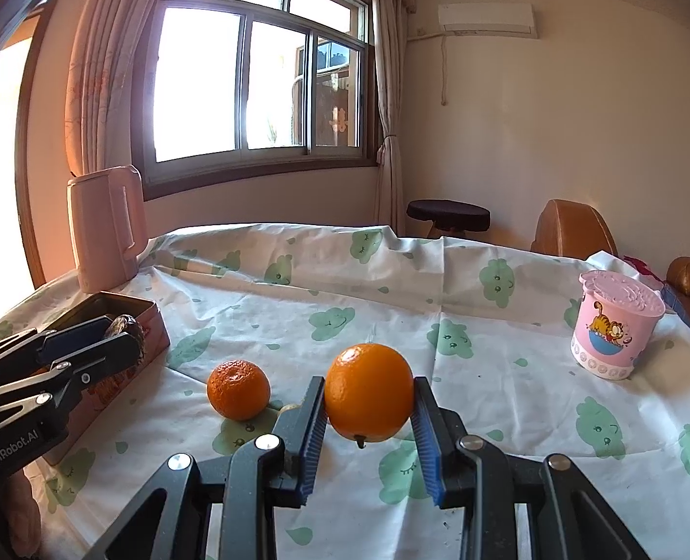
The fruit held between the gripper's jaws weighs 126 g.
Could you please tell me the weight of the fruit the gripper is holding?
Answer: 126 g
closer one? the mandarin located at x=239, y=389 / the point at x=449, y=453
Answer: the point at x=449, y=453
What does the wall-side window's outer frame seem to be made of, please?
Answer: The outer frame seems to be made of dark brown wood.
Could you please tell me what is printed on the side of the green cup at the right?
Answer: The cup is pink; a cartoon character is printed on it.
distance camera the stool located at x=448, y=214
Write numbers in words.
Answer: seventy-four inches
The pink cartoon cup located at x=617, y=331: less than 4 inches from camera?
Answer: no
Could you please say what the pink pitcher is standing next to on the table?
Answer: An open box
